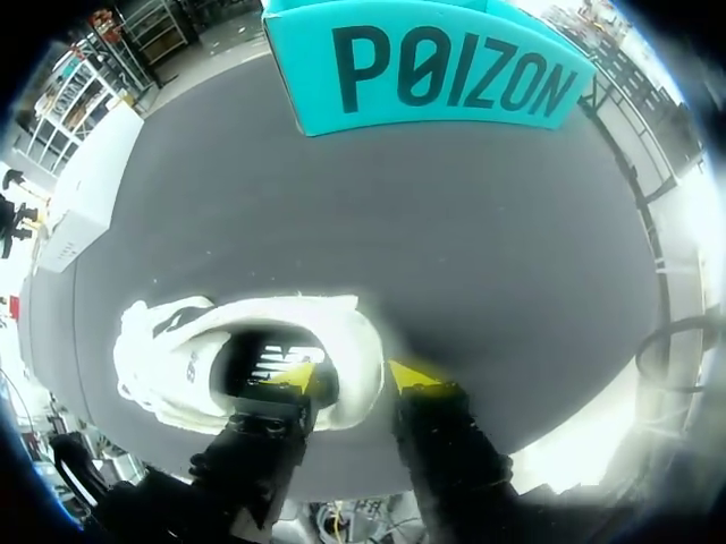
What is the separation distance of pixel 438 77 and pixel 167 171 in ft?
1.245

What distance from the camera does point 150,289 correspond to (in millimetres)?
216

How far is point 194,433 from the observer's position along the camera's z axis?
180 mm

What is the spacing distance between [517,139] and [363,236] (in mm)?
258

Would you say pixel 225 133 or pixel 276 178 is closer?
pixel 276 178

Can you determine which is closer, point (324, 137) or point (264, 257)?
point (264, 257)

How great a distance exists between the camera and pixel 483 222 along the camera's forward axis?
8.21 inches

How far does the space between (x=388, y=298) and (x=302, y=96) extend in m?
0.209

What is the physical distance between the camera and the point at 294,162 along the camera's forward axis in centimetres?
23.3

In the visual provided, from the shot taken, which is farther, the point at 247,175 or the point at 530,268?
the point at 247,175

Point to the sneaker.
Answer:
(194, 340)

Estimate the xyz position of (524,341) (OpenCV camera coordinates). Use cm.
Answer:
(16.4, 6.5, 18.4)

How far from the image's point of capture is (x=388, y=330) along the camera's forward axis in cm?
19.5

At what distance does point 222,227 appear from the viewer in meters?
0.223

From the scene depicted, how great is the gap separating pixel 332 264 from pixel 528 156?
28.4 centimetres

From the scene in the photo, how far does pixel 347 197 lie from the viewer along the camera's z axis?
0.220m

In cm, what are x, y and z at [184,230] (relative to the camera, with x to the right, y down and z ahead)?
(-20.2, -5.2, 22.7)

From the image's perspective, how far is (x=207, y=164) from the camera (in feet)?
0.805
